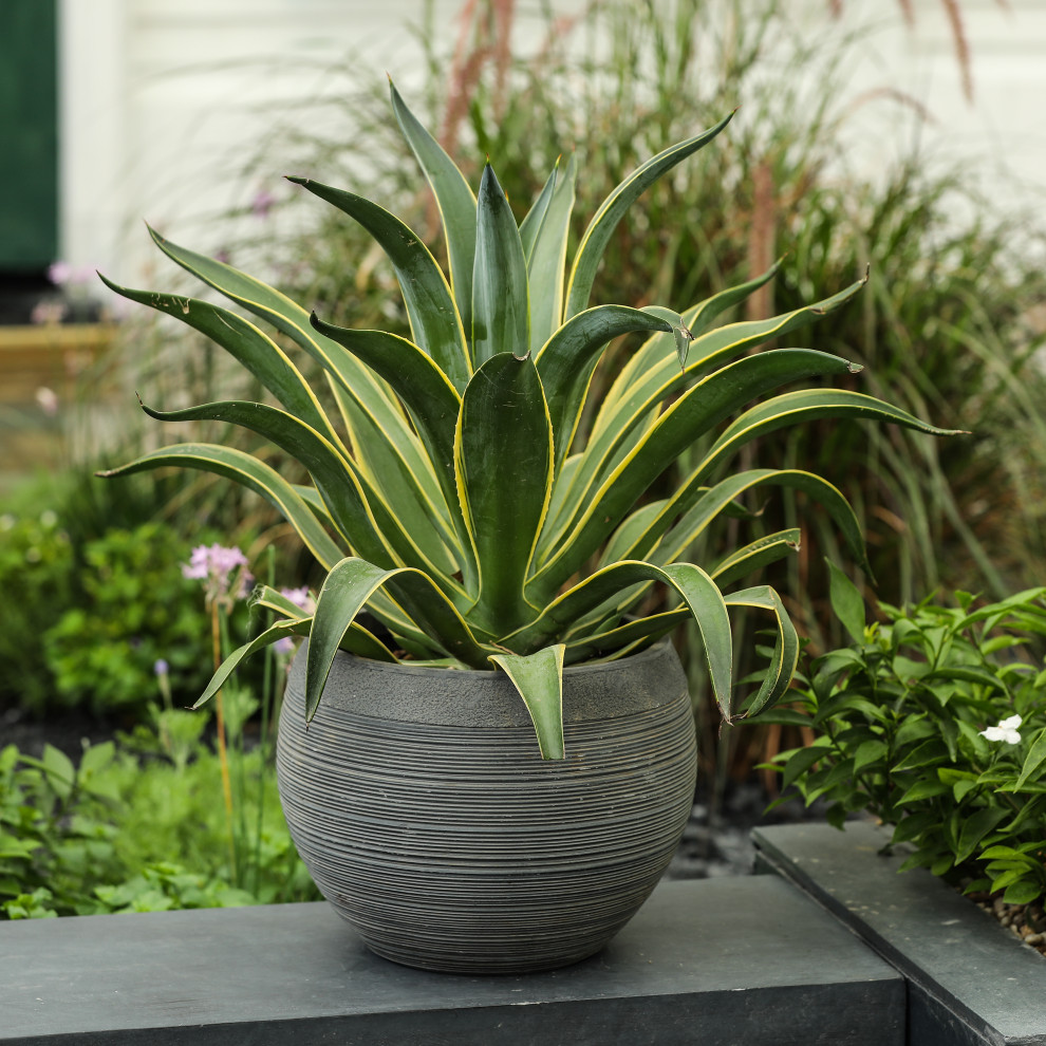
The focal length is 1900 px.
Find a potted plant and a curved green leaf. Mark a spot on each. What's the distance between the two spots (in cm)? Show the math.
Potted plant: at (502, 563), depth ~ 181.8 cm
Curved green leaf: at (668, 450), depth ~ 184.1 cm
Gap across the image ~ 19.4 cm
Depth gap = 184.1 - 181.8 = 2.3 cm
Total distance = sqrt(gap across the image**2 + depth gap**2) = sqrt(19.4**2 + 2.3**2) = 19.5 cm
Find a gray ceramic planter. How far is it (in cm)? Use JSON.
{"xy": [486, 805], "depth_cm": 175.4}
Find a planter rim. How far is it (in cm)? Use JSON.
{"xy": [491, 690], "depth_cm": 177.2}
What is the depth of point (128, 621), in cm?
356.2
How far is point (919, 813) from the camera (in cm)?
200.3
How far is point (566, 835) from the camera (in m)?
1.766
